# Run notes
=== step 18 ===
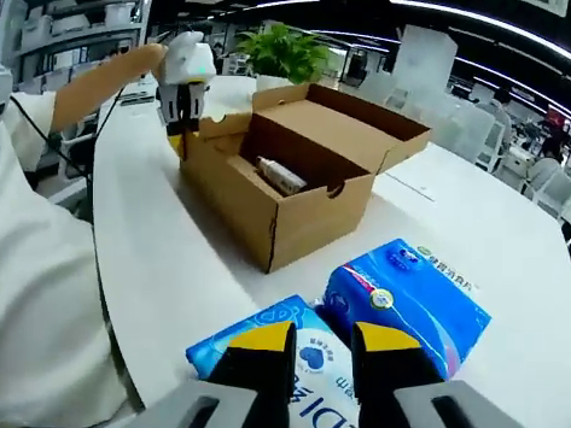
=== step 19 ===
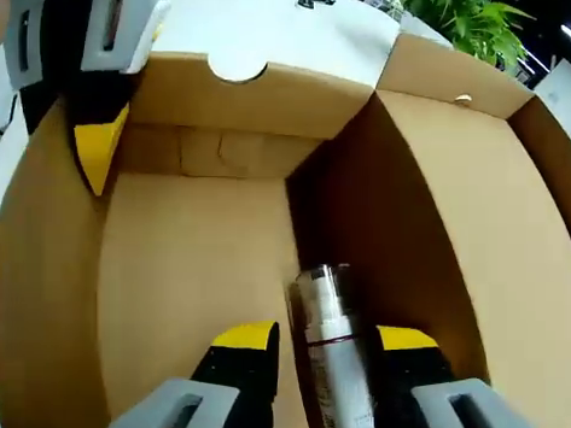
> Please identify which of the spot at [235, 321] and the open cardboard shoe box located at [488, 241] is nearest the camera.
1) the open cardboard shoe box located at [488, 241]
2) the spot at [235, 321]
1)
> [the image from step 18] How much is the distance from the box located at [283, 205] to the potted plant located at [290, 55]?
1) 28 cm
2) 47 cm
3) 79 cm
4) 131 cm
3)
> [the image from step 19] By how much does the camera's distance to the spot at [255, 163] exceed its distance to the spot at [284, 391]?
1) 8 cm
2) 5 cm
2)
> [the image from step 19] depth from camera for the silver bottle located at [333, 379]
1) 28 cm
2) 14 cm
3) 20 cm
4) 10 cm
4)
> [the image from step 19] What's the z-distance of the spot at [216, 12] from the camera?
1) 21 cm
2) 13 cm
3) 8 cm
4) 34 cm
4)
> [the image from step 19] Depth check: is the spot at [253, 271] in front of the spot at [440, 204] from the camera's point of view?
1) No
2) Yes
1)
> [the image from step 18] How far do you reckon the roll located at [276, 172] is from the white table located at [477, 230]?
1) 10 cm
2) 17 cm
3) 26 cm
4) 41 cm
4)
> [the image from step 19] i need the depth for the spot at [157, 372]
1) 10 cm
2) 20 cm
1)
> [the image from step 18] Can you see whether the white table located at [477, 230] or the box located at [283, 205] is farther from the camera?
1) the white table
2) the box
1)
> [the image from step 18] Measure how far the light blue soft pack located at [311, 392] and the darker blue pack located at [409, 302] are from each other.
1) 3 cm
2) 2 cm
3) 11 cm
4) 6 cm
3)
